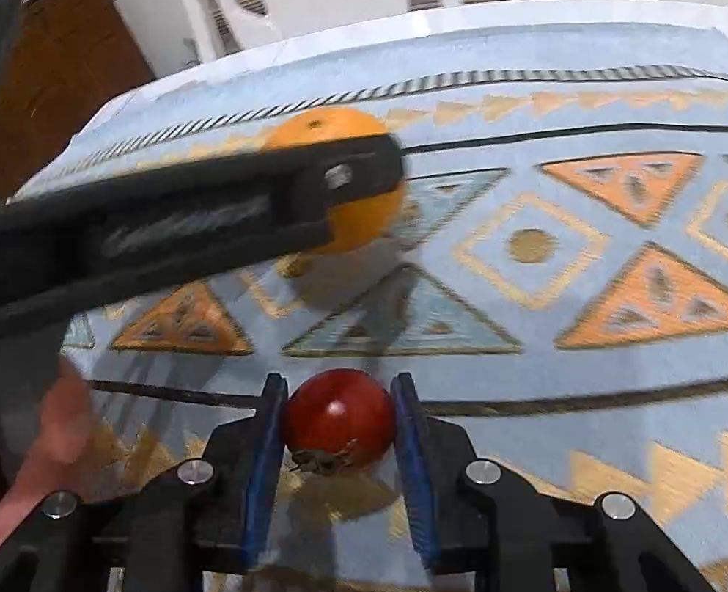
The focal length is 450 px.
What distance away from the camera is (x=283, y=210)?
7.5 cm

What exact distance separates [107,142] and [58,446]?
37.0 cm

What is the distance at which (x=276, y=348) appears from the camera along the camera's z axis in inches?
6.92

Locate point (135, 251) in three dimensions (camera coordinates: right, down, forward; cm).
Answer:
(-3.5, -0.7, 6.2)

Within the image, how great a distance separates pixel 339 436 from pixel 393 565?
0.05m

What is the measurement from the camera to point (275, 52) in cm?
41.5

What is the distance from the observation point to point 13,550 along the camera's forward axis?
0.166ft

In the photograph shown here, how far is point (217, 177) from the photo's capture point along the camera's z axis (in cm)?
6.5

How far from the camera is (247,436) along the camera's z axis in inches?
3.76

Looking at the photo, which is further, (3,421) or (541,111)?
(541,111)

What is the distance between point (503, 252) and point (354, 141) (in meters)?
0.08

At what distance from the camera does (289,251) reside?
74 millimetres

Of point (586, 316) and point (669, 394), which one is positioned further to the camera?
point (586, 316)

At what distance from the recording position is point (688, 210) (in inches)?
6.07

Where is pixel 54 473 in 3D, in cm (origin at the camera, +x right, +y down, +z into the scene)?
(-8.2, 4.9, 9.4)

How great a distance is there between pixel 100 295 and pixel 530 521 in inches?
3.13

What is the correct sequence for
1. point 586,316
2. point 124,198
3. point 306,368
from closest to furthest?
point 124,198, point 586,316, point 306,368

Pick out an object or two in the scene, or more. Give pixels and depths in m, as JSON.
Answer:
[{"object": "small red fruit", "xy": [340, 419], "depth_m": 0.108}]
